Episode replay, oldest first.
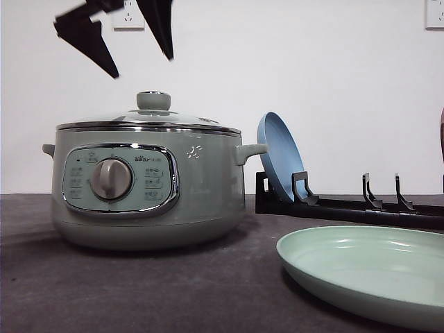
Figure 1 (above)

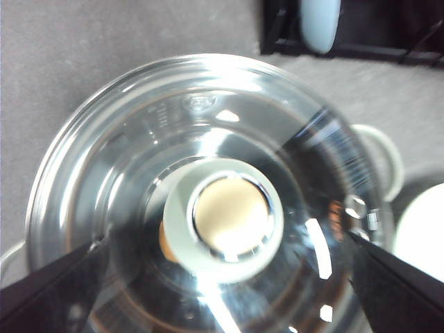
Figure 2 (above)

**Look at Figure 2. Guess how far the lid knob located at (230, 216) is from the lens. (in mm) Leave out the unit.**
162

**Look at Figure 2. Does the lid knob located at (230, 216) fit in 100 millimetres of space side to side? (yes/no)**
yes

